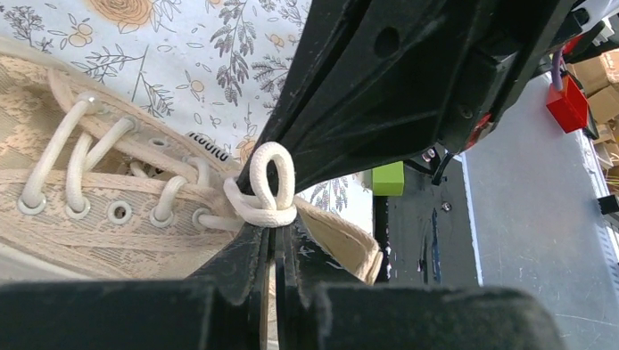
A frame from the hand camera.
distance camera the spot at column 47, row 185 About 13.6 cm
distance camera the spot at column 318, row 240 About 19.2 cm
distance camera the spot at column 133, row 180 About 14.6 cm
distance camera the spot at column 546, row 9 About 11.1 cm
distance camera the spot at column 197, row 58 About 27.1 cm
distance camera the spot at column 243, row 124 About 27.5 cm
